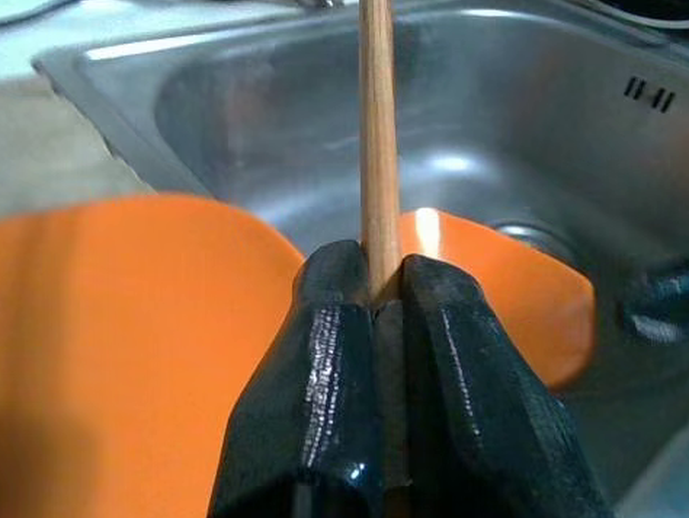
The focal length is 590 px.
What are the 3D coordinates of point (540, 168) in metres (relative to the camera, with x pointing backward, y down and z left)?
(-0.663, -0.102, -0.218)

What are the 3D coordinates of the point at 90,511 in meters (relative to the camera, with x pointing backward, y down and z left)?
(-0.164, 0.070, 0.070)

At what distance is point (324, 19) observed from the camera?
0.50 metres

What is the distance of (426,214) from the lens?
1.710 ft

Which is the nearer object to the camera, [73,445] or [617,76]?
[73,445]

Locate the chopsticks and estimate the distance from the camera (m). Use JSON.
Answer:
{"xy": [369, 70], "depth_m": 0.120}

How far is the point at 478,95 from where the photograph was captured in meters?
0.64

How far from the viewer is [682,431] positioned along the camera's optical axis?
216 mm

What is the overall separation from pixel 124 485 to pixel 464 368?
5.48 inches

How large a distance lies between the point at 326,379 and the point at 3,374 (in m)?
0.17

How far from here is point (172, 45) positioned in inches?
16.51

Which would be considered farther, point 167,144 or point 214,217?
point 167,144

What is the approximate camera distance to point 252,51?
0.45m

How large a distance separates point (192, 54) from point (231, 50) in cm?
3.3

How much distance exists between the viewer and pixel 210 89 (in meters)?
0.43

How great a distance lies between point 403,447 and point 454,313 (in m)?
0.02

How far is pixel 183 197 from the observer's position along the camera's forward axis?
255mm

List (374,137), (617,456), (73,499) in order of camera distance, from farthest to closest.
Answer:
(617,456) → (73,499) → (374,137)
